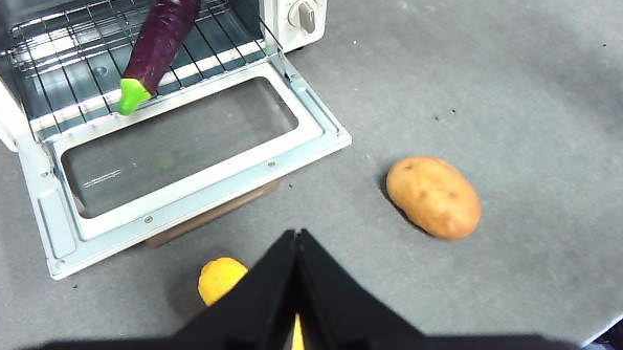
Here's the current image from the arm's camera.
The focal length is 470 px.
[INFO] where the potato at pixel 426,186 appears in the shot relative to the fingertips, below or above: above
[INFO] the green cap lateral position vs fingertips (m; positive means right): -0.147
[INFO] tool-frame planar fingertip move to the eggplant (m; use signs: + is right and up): -0.127, 0.025
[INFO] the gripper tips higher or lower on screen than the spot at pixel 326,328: higher
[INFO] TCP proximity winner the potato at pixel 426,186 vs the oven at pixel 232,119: potato
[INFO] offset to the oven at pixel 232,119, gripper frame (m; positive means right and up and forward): -0.073, -0.088, 0.416
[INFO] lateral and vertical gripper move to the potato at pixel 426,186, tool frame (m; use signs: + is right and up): 0.118, -0.112
